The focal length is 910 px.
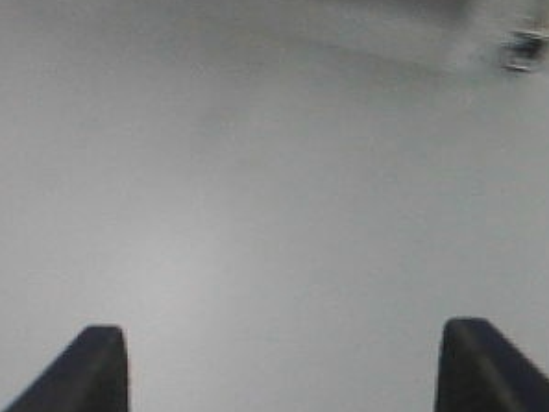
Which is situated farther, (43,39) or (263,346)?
(43,39)

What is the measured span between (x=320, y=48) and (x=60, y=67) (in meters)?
0.599

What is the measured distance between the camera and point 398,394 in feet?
4.538

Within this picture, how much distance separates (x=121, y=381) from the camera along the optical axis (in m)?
0.113

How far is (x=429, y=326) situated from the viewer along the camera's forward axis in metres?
1.487

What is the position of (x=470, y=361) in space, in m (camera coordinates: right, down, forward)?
(0.023, 0.018, 0.109)

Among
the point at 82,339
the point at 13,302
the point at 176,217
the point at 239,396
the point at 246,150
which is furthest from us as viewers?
the point at 246,150

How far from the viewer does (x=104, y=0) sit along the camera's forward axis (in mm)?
2263

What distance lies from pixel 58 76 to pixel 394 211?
2.663ft

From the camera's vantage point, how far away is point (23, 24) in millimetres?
2155

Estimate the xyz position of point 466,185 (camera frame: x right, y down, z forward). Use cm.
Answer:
(37.3, -4.0, 176.6)

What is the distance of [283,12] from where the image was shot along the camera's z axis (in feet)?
7.419

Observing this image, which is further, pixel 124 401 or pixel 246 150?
pixel 246 150

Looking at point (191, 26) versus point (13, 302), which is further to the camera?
point (191, 26)

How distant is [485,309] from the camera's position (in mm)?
1521

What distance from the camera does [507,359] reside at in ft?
0.351

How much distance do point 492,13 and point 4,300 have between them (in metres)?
1.427

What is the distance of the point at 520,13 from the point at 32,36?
1.209 metres

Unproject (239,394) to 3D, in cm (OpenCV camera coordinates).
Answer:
(-5.2, 27.8, 137.2)

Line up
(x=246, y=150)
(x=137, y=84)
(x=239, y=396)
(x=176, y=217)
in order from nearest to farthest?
(x=239, y=396) → (x=176, y=217) → (x=246, y=150) → (x=137, y=84)

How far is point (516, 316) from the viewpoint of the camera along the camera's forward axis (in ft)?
4.964

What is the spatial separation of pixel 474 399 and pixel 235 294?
142.7cm

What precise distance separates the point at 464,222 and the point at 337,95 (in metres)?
0.462
